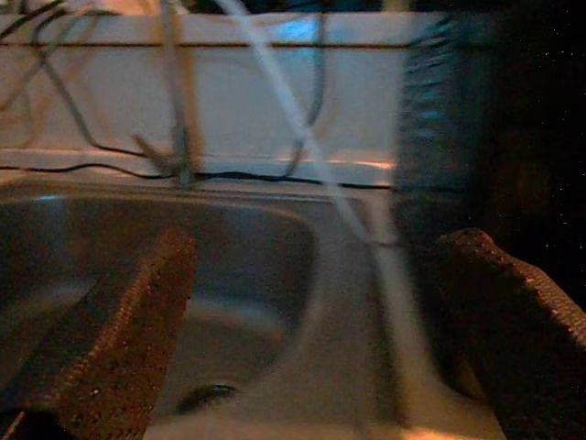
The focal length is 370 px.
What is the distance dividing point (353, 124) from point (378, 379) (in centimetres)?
38.1

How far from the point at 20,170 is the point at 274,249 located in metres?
0.456

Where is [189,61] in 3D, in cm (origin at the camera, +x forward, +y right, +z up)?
(50.9, -14.2, 21.3)

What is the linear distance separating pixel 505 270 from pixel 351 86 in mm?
464

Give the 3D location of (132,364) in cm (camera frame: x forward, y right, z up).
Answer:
(6.4, -2.8, -2.6)

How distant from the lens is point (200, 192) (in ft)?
1.728

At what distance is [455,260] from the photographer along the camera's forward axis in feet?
0.293

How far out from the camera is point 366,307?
282 millimetres

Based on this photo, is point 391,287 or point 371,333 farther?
point 391,287

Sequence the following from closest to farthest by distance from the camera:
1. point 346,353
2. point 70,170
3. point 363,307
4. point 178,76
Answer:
point 346,353, point 363,307, point 178,76, point 70,170

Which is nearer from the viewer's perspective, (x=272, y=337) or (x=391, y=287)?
(x=391, y=287)

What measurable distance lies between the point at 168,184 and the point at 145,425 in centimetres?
52.0

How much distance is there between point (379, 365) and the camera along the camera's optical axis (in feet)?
0.735

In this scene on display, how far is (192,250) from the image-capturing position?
91 millimetres

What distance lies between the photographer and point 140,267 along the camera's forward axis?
0.239ft

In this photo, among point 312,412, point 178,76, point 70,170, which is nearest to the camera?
point 312,412

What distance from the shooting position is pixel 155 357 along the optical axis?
0.072 m

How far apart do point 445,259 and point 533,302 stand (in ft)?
0.087

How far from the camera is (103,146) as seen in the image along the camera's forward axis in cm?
59.2

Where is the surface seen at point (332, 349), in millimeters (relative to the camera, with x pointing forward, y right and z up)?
(240, 26, -88)

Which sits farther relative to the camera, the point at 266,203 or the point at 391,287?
the point at 266,203

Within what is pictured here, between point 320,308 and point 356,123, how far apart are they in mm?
316

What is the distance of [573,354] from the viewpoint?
2.34 inches
